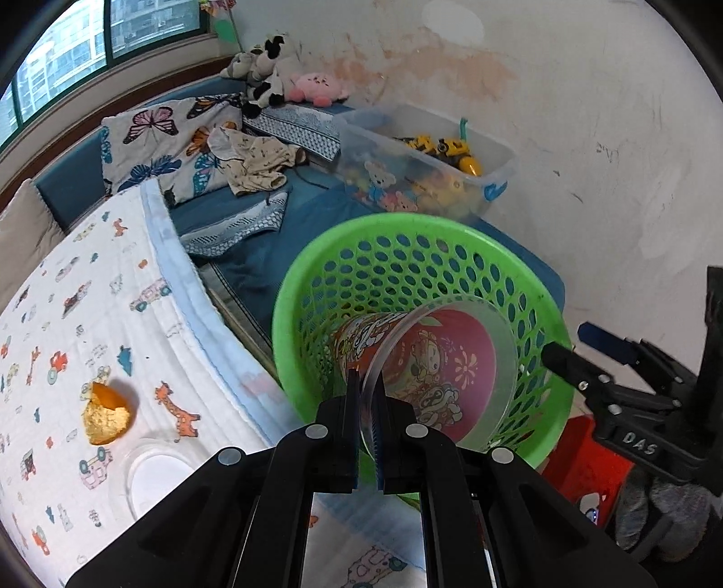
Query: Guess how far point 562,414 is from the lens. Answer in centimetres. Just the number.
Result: 17.1
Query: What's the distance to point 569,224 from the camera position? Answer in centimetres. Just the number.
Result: 59.6
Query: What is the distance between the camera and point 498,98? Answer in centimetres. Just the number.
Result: 52.0
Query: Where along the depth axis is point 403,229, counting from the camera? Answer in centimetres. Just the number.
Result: 28.5
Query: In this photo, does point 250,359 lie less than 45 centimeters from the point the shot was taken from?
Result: Yes
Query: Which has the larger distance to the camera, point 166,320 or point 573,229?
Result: point 573,229
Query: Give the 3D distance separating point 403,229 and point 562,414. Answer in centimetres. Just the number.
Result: 23.6
